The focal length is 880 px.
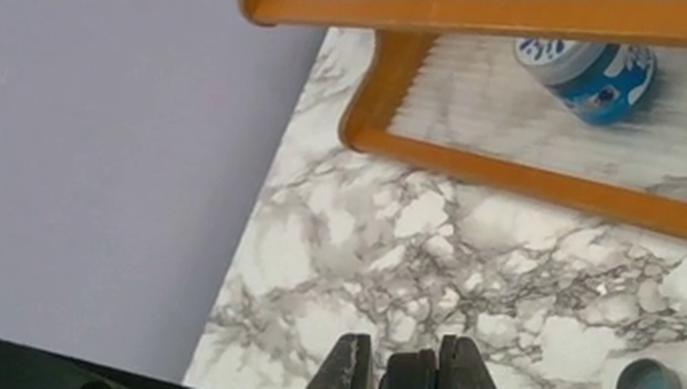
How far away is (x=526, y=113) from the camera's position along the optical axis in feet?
2.116

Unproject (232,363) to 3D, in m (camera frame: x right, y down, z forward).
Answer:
(-0.098, 0.155, 0.804)

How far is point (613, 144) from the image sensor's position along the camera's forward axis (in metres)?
0.568

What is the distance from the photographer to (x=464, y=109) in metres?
0.717

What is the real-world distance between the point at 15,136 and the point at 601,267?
0.551 meters

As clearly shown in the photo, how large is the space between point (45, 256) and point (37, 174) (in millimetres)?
76

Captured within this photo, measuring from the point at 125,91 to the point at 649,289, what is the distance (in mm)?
575

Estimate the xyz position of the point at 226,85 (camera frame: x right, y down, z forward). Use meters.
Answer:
(-0.120, -0.114, 0.955)

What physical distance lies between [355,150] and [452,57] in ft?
0.383

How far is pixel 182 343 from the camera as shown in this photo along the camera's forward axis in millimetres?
908

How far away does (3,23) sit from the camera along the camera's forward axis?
0.829m

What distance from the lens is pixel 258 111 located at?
974 millimetres

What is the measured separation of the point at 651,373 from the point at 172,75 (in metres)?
0.613

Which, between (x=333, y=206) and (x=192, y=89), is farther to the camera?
(x=192, y=89)

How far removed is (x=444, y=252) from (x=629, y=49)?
206mm

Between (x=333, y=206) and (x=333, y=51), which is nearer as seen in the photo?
(x=333, y=206)

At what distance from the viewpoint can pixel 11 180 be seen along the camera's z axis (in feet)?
2.704

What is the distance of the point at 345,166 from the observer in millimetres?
817

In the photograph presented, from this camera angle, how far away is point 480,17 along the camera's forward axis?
0.467 metres

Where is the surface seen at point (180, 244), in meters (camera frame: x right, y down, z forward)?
(-0.162, 0.052, 0.913)
